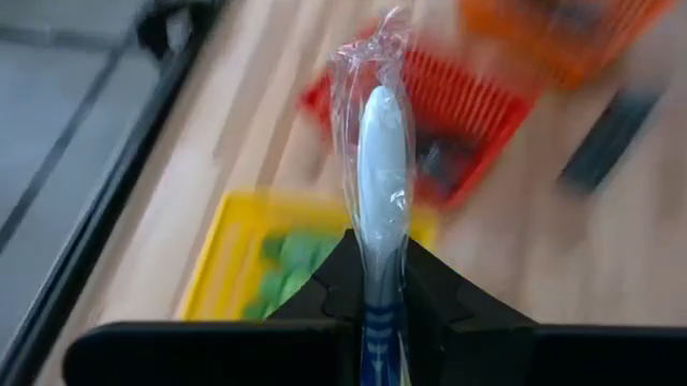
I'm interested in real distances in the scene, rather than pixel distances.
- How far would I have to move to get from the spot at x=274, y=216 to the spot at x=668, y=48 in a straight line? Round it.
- around 37 cm
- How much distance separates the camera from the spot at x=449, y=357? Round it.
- around 6 cm
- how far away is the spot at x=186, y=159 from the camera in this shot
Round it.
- around 35 cm
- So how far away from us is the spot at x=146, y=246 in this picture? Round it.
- around 32 cm
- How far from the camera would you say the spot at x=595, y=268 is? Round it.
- around 25 cm
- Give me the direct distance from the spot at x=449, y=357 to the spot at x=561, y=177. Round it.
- around 27 cm
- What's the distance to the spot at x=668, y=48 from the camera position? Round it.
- around 30 cm
